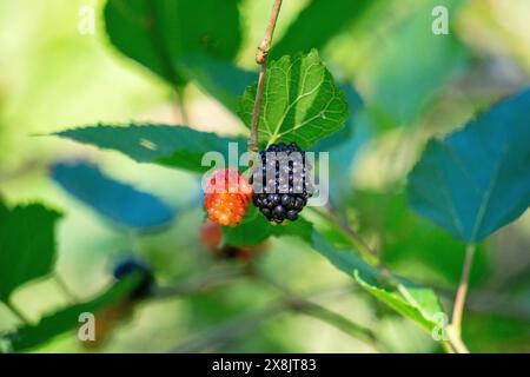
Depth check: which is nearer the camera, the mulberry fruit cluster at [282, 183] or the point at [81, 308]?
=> The mulberry fruit cluster at [282, 183]
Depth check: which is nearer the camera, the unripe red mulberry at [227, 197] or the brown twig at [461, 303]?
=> The unripe red mulberry
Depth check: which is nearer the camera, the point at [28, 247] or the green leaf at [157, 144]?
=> The green leaf at [157, 144]
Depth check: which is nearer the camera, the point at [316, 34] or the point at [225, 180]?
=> The point at [225, 180]
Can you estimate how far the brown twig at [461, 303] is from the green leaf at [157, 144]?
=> 8.3 cm
